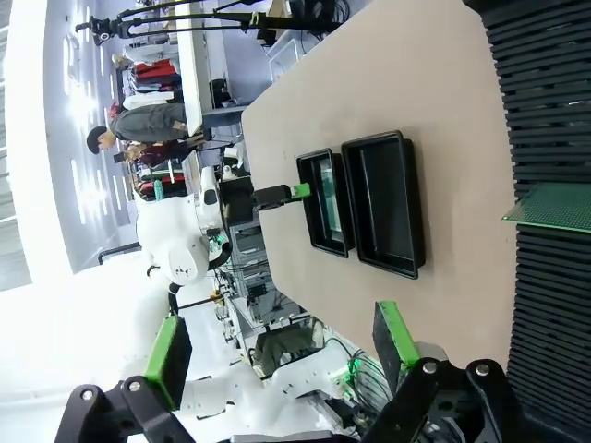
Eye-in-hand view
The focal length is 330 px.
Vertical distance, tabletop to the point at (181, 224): 11 inches
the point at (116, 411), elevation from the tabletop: 13 inches
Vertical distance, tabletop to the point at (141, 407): 13 inches
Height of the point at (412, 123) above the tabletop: 0 inches
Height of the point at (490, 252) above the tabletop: 0 inches
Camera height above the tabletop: 12 inches
